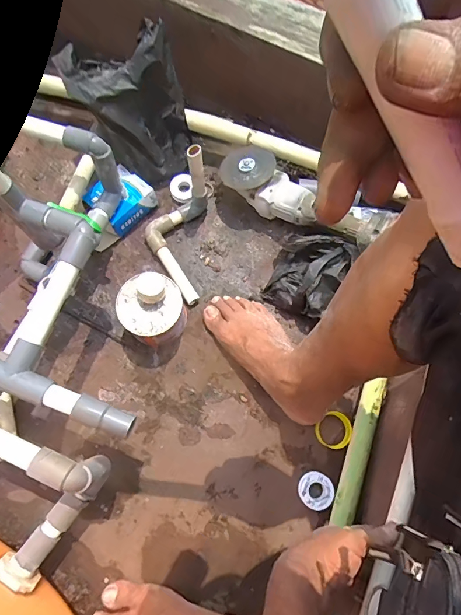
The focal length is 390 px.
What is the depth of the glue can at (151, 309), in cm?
62.0
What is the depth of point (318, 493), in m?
0.591
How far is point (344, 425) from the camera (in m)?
0.612
